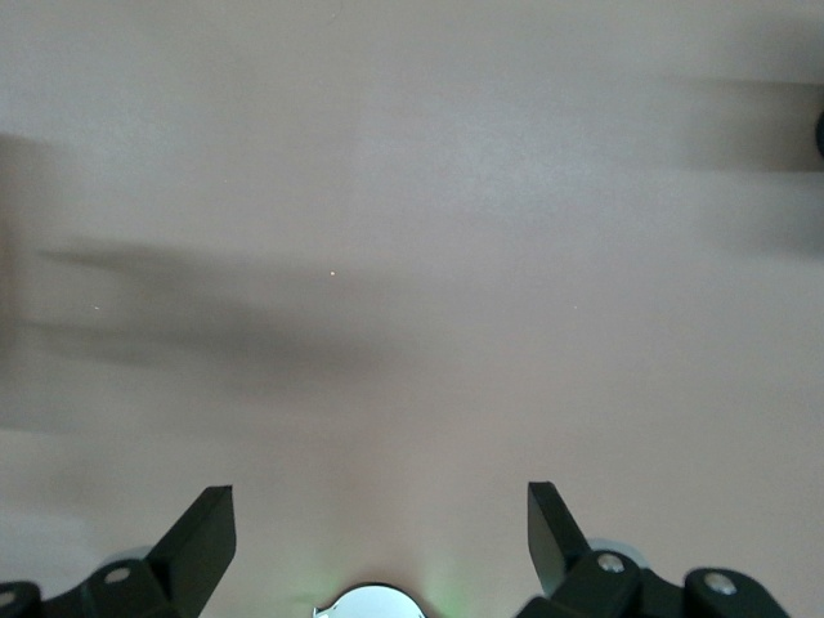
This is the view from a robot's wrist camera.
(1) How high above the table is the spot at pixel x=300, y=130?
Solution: around 0mm
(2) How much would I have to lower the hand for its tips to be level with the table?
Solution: around 479mm
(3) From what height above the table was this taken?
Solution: around 627mm
